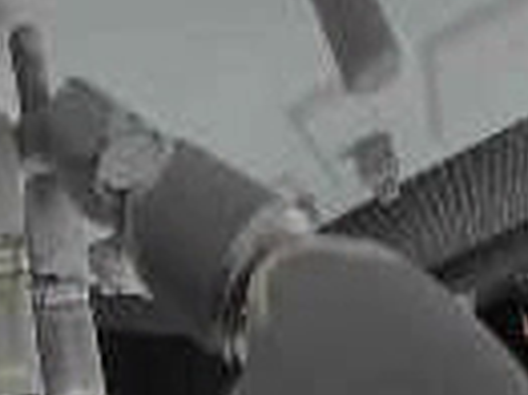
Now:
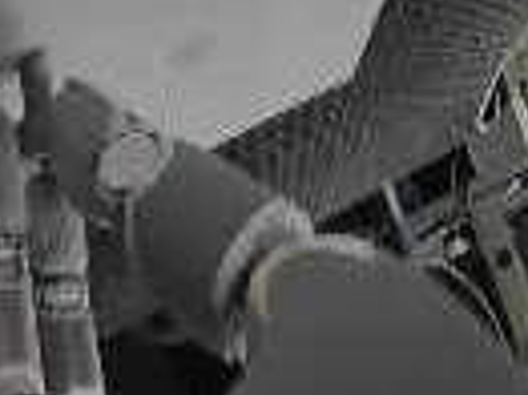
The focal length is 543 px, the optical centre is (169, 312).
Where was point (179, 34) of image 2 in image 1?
out of view
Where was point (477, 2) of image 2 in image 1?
out of view
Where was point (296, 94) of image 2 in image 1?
out of view
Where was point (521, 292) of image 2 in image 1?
out of view
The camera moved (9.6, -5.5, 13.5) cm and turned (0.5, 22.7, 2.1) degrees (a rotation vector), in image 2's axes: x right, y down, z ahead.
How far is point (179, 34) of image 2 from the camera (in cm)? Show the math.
In image 1: out of view, so can't triangulate
Depth ~ 16.0 cm
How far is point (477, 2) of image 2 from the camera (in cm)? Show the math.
In image 1: out of view, so can't triangulate
Depth ~ 25.2 cm
